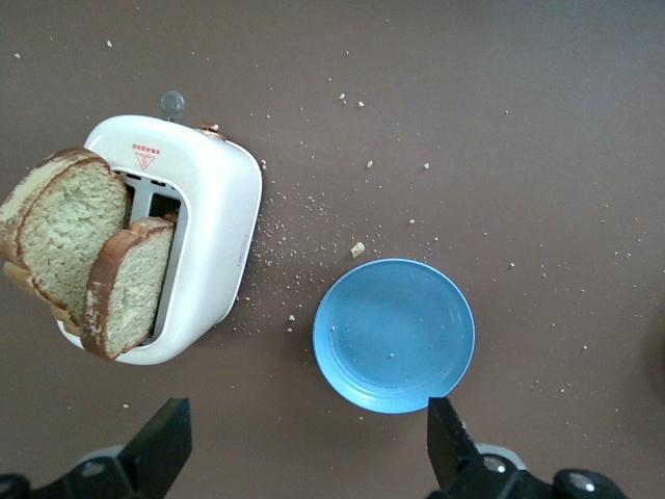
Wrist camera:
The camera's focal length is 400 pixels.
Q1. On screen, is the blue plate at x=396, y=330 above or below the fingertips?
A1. Above.

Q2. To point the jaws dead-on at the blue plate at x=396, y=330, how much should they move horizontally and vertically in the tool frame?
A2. 9 centimetres right and 6 centimetres down.

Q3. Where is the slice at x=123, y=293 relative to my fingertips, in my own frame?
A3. 15 centimetres left, 2 centimetres up and 13 centimetres forward.

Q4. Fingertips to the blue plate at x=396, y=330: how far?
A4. 35 centimetres.

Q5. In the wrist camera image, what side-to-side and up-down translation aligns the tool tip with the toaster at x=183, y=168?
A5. 12 centimetres left and 12 centimetres up.

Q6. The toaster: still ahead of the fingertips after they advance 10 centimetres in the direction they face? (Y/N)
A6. Y.

